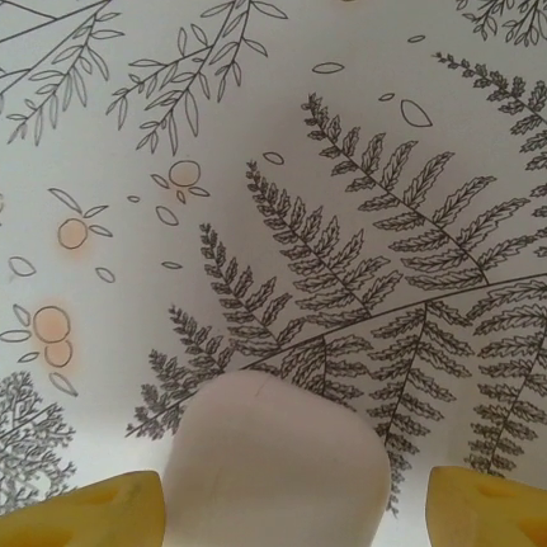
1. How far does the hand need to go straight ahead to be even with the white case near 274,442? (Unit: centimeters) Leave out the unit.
0.7
